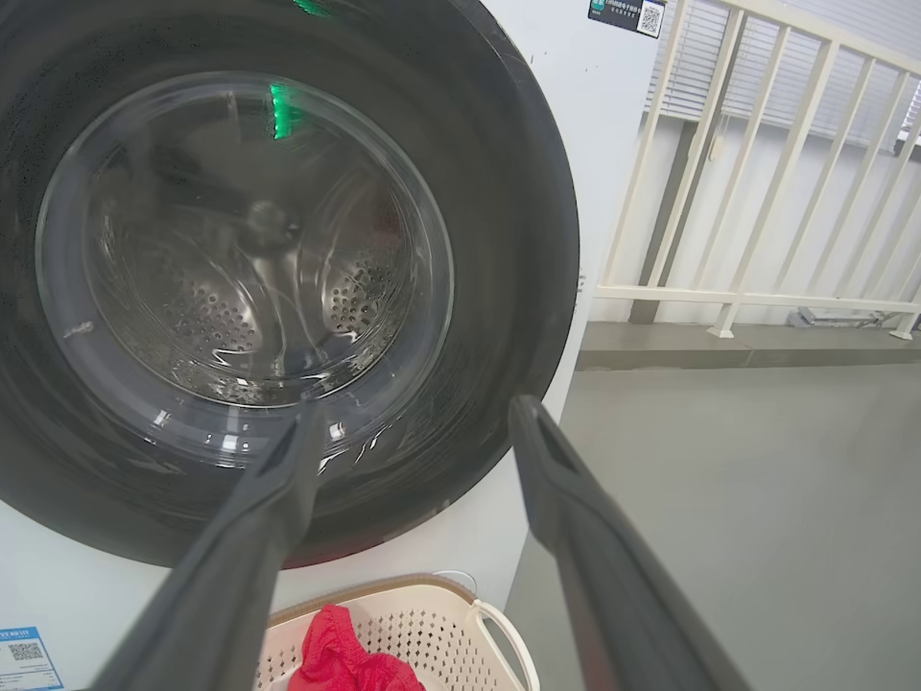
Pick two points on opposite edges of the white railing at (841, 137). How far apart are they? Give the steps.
Actual size ≈ 84.3 cm
Endpoints: (796, 307), (868, 40)
Size in the image = √((868 - 796)² + (307 - 40)²) = 277 px
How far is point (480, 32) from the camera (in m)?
0.276
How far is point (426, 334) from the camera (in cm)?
43.2
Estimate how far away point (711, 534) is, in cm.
93.8
